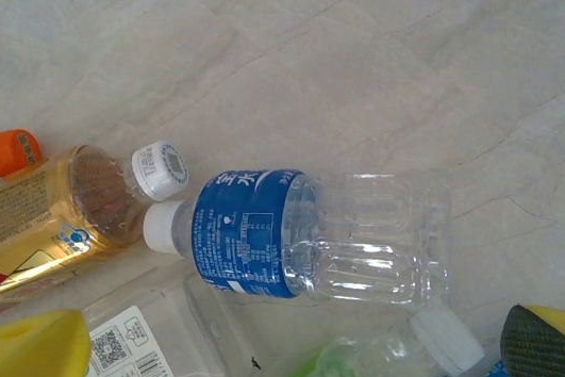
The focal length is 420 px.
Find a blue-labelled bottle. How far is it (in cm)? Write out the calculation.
Location: (285, 233)
Edge pixels: (295, 297), (298, 171)
Size in the image = √((298 − 295)² + (297 − 171)²) = 126 px
True size ≈ 6.0 cm
Depth = focal length × true size ÷ size in the image = 420 × 6.0 ÷ 126 = 20.0 cm
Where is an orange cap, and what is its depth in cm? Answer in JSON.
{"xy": [11, 151], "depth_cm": 25.9}
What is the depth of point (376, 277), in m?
0.17
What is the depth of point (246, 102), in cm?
26.0
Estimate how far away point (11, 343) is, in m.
0.07
